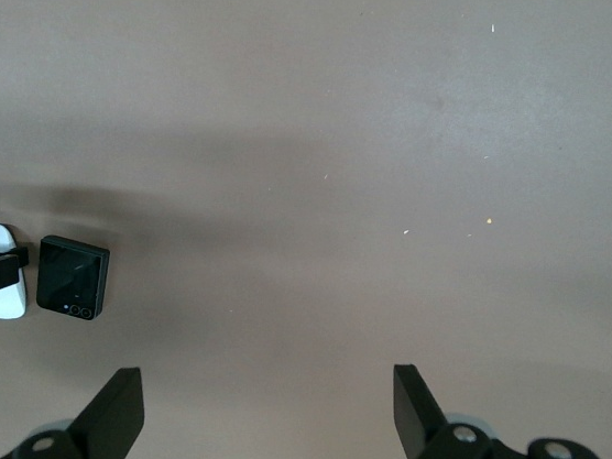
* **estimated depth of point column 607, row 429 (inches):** 18.4
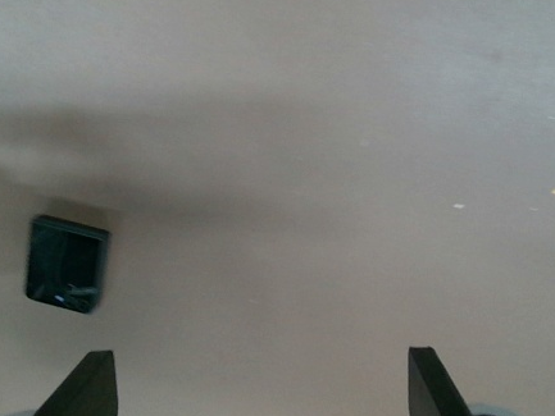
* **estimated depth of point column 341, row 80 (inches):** 16.1
